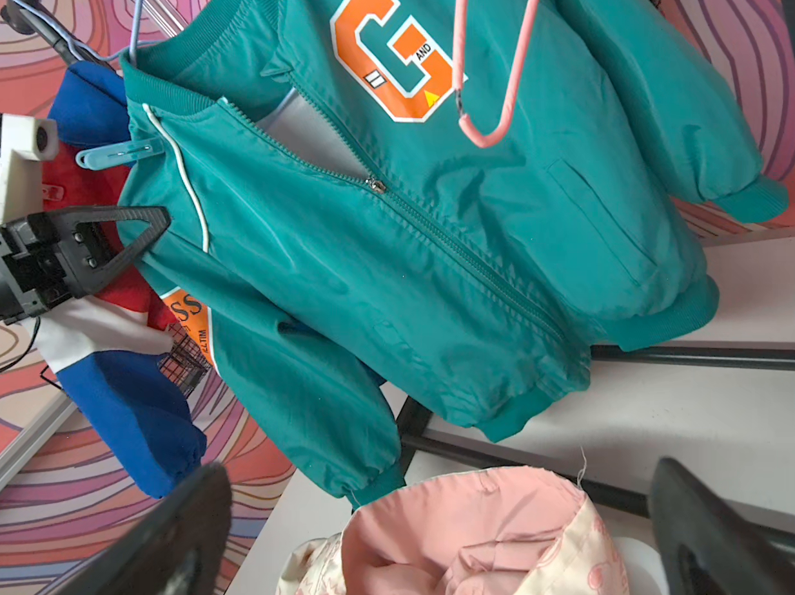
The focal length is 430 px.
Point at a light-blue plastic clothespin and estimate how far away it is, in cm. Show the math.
Location: (117, 156)
Edge pixels: (77, 164), (162, 147)
Apparent size = √((162 - 77)² + (164 - 147)²) = 87 px
Actual size ≈ 7.5 cm
Depth = focal length × actual size / apparent size = 430 × 7.5 / 87 = 37.1 cm
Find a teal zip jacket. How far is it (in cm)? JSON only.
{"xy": [447, 253], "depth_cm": 39.0}
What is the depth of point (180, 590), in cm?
7.6
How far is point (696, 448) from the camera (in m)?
0.445
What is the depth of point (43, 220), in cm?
33.0
